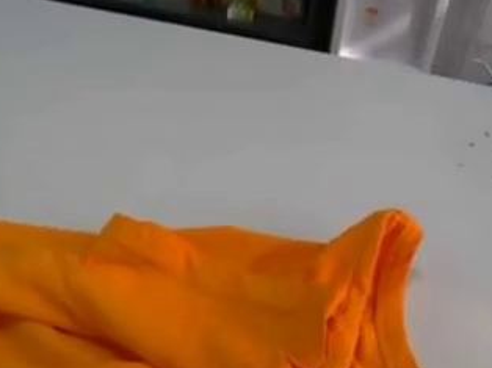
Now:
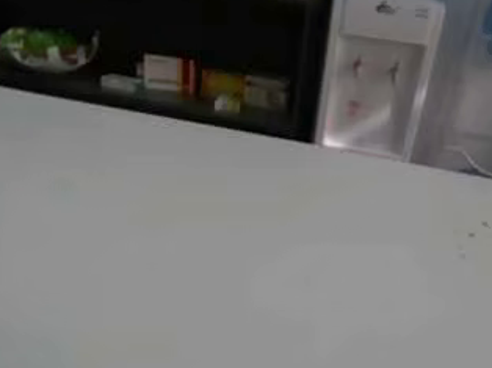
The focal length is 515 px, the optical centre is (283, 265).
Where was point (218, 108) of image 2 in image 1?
[231, 16]
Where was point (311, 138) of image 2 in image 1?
[326, 48]
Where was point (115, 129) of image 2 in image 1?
[118, 35]
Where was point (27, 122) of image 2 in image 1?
[30, 29]
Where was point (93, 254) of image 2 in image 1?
[97, 159]
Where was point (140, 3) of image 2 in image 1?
out of view
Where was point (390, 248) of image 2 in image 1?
[389, 156]
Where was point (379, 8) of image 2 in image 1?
out of view
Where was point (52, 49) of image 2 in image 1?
out of view
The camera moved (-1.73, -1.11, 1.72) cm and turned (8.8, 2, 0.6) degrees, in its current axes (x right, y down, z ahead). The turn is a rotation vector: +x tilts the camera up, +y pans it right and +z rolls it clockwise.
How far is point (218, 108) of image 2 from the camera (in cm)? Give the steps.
In image 1: (231, 16)
Lens distortion: small
Without the rotation = (231, 16) rotated by (-8.8, -2, -0.6) degrees = (214, 107)
Disparity in x = 214 - 218 = -4 px, too small to triangulate
Depth by eye ~ 171.0 cm
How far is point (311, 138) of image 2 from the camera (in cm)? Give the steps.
In image 1: (326, 48)
Lens distortion: small
Without the rotation = (326, 48) rotated by (-8.8, -2, -0.6) degrees = (304, 136)
Disparity in x = 304 - 311 = -7 px, too small to triangulate
Depth by eye ~ 164.8 cm
